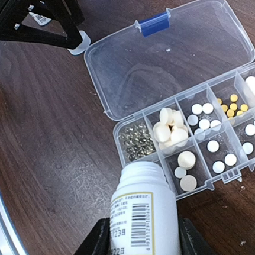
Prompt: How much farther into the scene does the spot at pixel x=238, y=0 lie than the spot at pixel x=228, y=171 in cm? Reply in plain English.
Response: That's about 6.0 cm.

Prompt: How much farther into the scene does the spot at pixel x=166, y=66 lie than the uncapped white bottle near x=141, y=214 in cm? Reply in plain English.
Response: That's about 9.4 cm.

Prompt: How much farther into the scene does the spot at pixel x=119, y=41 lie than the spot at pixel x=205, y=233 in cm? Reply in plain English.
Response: That's about 3.8 cm.

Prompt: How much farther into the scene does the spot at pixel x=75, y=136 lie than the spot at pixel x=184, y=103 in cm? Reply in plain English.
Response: That's about 3.1 cm.

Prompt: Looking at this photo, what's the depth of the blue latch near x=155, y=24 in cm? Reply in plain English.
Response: Looks like 14.8 cm.

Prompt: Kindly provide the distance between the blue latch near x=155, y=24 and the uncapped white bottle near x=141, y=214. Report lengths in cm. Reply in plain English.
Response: Somewhere around 14.0 cm.

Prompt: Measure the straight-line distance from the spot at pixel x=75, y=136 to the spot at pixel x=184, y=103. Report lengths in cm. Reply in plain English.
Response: It comes to 9.9 cm.

